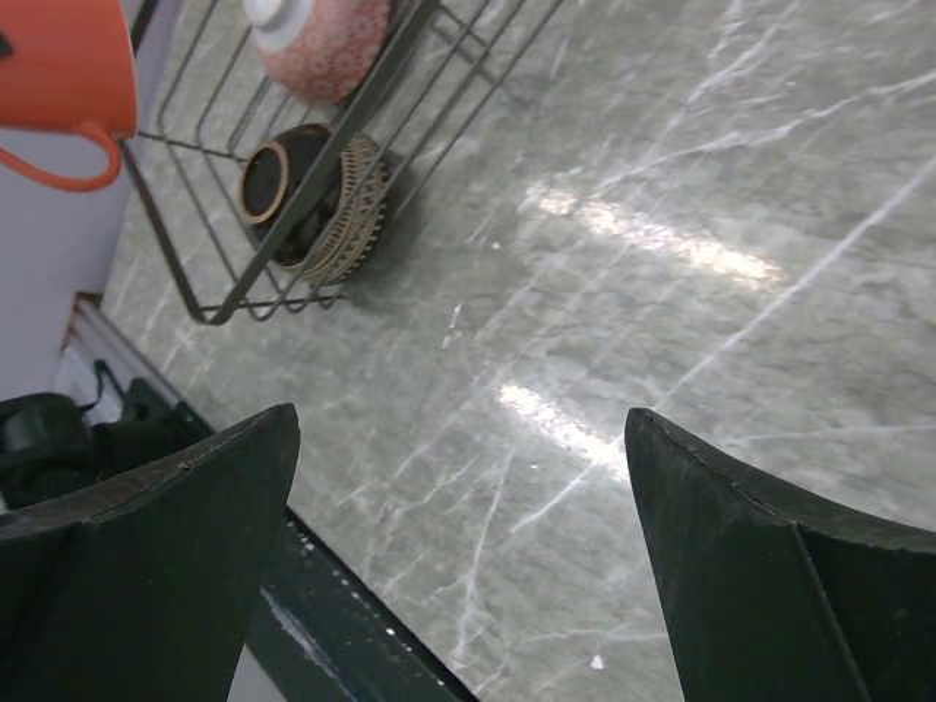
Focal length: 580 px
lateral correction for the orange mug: left: 0.209 m
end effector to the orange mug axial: 0.222 m
